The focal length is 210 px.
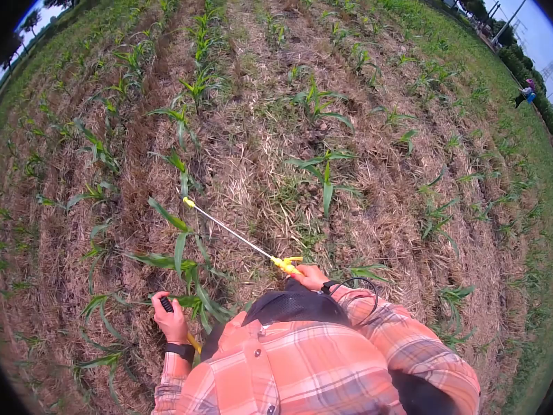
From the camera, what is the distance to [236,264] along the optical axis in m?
1.216

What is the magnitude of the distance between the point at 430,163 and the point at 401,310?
189.7 centimetres

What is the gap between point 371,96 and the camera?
1.849 m

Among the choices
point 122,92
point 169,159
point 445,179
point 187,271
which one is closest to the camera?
point 187,271

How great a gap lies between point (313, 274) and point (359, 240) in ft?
2.817

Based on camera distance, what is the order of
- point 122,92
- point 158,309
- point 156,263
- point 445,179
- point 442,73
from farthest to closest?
1. point 442,73
2. point 445,179
3. point 122,92
4. point 156,263
5. point 158,309

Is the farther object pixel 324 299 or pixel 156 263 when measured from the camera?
pixel 156 263

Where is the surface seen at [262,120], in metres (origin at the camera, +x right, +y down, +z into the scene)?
(-0.111, -0.666, 1.527)

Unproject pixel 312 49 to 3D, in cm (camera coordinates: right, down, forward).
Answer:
(35.8, -169.0, 178.6)

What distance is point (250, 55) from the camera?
1813 millimetres

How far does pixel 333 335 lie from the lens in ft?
0.768

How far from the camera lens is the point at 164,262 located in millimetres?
827

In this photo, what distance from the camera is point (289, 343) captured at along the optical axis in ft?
0.748

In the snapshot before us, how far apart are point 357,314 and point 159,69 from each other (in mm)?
2339

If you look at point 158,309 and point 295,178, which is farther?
point 295,178

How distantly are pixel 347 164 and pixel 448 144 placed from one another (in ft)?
4.937

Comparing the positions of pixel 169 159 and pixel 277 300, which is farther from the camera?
pixel 169 159

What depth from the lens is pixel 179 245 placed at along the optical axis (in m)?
0.825

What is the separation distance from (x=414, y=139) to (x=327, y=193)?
4.256ft

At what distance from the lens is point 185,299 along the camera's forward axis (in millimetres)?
874

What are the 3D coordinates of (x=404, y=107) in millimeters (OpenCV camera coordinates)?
(1349, -1080, 1791)

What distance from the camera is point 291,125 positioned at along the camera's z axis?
1.527m

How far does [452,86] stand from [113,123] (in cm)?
451.1
